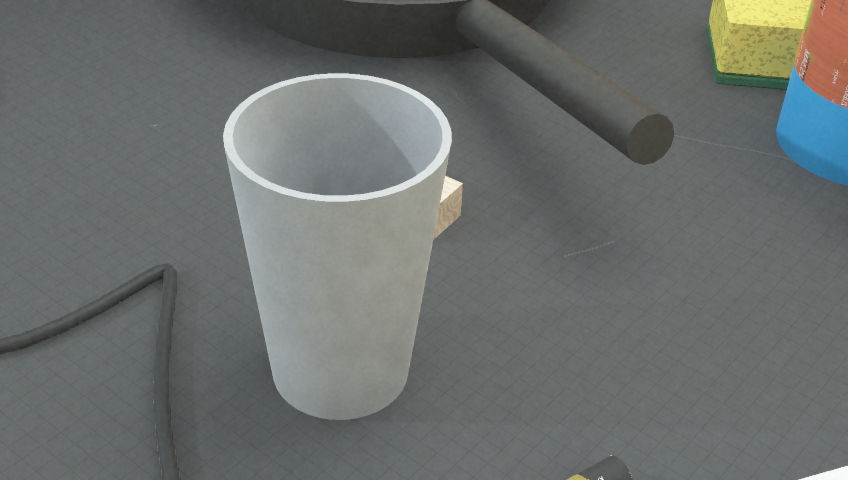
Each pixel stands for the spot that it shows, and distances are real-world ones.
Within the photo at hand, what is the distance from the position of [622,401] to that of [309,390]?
0.119 meters

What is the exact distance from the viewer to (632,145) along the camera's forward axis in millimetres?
466

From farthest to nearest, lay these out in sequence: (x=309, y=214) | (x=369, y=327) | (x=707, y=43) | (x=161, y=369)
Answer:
(x=707, y=43)
(x=161, y=369)
(x=369, y=327)
(x=309, y=214)

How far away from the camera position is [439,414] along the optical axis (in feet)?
1.436

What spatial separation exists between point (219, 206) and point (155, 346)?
0.096 metres

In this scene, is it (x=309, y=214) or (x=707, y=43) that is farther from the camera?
(x=707, y=43)

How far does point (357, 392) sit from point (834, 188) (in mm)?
269

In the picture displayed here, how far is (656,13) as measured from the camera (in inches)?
27.10

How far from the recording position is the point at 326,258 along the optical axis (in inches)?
14.70

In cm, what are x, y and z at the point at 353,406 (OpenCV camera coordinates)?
(-2.6, 6.1, 42.9)

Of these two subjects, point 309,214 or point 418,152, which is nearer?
point 309,214

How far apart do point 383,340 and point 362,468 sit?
0.047 metres

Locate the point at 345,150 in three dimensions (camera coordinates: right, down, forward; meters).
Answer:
(-0.029, -0.033, 0.427)

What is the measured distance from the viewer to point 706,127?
596 millimetres

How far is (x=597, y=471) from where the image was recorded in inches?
15.79

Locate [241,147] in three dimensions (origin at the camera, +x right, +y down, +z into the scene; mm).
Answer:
(-61, -31, 394)

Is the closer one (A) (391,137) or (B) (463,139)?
(A) (391,137)

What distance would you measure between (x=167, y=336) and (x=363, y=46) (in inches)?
9.15

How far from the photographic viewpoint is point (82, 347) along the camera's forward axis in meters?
0.458

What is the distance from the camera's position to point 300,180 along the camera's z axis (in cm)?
42.9

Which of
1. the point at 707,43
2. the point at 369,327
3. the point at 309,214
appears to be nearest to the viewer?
the point at 309,214

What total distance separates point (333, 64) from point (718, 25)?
0.209m

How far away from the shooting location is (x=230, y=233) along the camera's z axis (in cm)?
51.6
